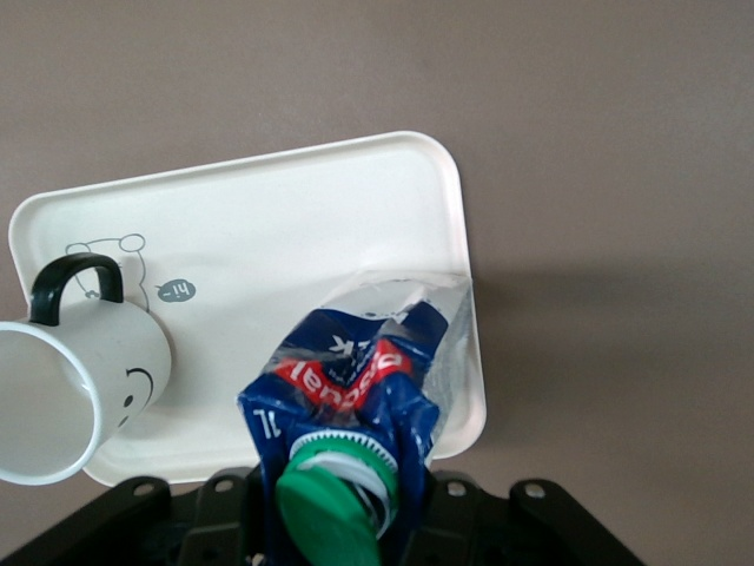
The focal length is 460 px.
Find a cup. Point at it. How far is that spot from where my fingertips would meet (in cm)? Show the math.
Where the fingertips would meet: pixel (349, 451), depth: about 16.4 cm
Cup: pixel (83, 368), depth: about 22.4 cm
Ahead = object depth - fingertip depth = 22.4 - 16.4 = 6.0 cm
Right of the fingertips: about -13.7 cm
Down from the fingertips: about -1.8 cm
Distance = sqrt(ahead^2 + right^2 + down^2) = sqrt(6.0^2 + (-13.7)^2 + (-1.8)^2) = 15.1 cm
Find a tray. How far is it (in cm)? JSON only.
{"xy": [229, 248], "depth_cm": 30.2}
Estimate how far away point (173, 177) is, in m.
0.297
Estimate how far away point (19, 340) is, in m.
0.253
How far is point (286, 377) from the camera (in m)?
0.128
